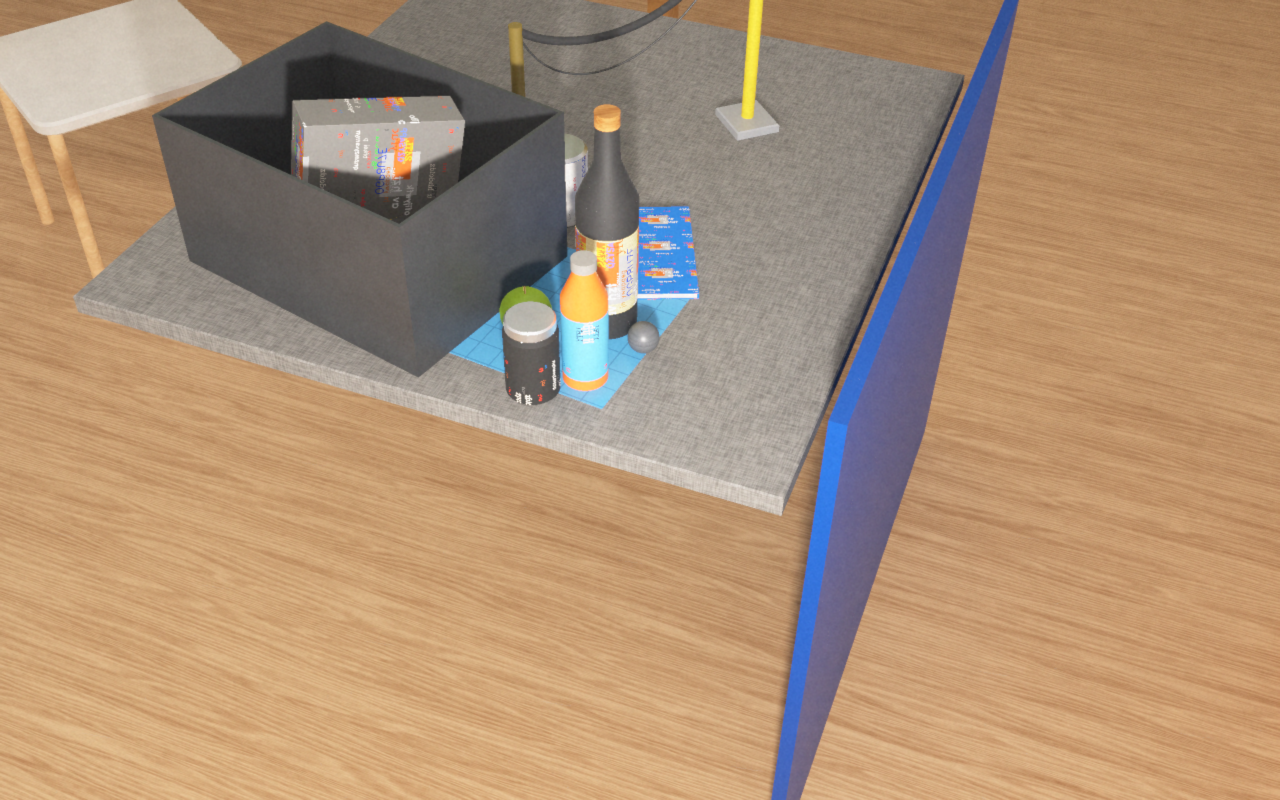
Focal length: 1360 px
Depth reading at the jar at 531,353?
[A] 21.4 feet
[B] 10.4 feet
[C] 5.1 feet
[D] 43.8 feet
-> C
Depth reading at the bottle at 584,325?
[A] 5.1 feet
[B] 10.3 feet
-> A
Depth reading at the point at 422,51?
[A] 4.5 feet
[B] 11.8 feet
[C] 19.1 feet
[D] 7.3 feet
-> D
